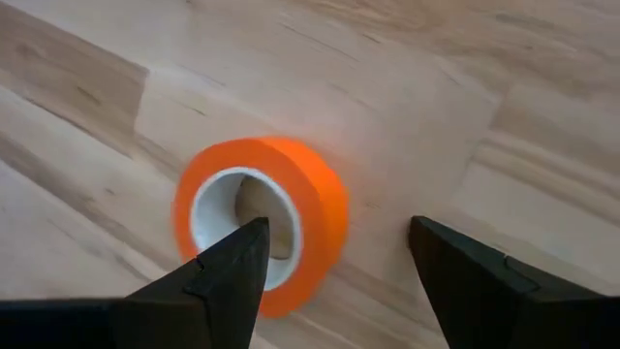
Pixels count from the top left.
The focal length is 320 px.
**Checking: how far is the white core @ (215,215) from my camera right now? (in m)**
0.129 m

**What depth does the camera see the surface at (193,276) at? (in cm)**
6.6 cm

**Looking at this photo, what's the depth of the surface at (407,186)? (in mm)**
115 mm

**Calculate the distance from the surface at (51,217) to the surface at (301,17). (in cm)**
19.6 cm

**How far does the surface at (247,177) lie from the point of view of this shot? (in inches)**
5.5 in

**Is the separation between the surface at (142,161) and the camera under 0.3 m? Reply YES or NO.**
YES

